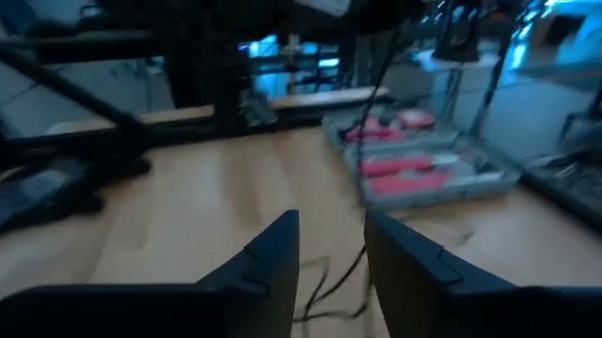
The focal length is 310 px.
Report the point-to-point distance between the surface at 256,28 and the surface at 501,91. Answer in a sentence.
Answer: distance from the surface at 256,28 to the surface at 501,91 is roughly 349.5 cm
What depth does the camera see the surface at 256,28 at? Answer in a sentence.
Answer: In this image, the depth of the surface at 256,28 is roughly 20.8 cm.
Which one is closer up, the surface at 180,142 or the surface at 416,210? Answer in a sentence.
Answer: Looking at the surface at 180,142 and the surface at 416,210, what sits nearer the lens is the surface at 416,210.
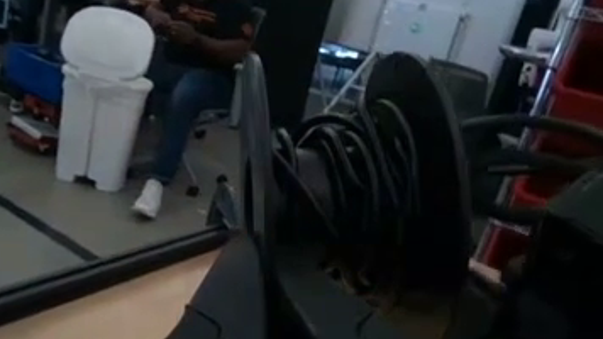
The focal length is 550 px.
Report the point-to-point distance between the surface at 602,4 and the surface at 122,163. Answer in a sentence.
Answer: distance from the surface at 602,4 to the surface at 122,163 is roughly 209.7 cm
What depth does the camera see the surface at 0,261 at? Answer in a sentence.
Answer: In this image, the depth of the surface at 0,261 is roughly 183.8 cm.
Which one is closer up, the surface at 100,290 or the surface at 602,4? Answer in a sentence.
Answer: Looking at the surface at 100,290 and the surface at 602,4, what sits nearer the lens is the surface at 100,290.
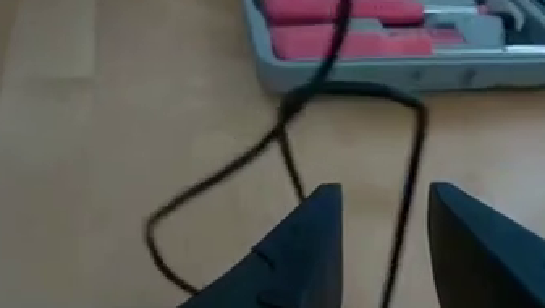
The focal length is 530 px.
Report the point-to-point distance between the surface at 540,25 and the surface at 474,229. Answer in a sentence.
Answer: distance from the surface at 540,25 to the surface at 474,229 is roughly 30.3 cm
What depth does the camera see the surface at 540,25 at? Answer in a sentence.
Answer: In this image, the depth of the surface at 540,25 is roughly 32.5 cm.
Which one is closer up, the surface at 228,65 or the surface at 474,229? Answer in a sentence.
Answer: Looking at the surface at 228,65 and the surface at 474,229, what sits nearer the lens is the surface at 474,229.
